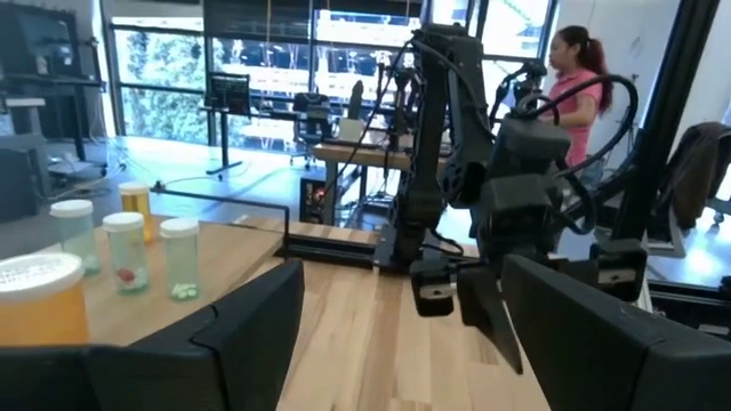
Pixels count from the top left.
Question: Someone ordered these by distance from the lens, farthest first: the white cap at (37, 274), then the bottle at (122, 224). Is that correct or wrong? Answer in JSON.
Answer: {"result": "wrong"}

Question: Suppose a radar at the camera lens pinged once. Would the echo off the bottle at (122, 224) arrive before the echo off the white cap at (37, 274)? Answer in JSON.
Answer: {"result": "no"}

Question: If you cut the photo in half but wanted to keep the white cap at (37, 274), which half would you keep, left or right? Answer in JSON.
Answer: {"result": "left"}

